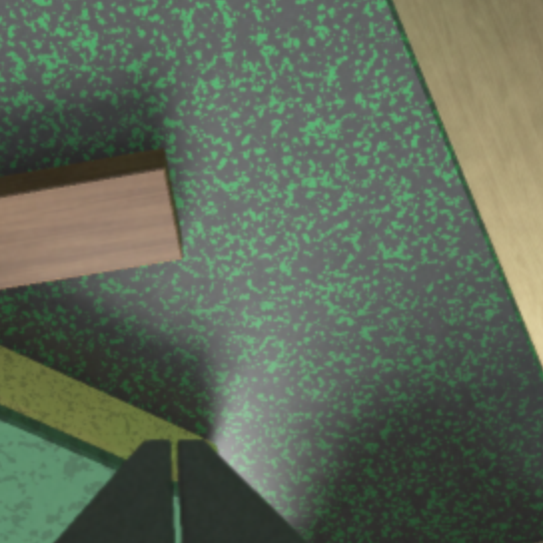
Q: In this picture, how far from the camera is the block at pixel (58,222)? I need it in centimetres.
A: roughly 20.0 centimetres
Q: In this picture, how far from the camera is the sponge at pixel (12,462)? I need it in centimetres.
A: roughly 21.8 centimetres
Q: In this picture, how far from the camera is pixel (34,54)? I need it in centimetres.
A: roughly 19.1 centimetres
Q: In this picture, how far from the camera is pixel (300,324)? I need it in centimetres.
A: roughly 24.4 centimetres
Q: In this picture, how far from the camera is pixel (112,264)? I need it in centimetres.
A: roughly 20.8 centimetres
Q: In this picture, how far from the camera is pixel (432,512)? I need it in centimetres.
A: roughly 28.9 centimetres
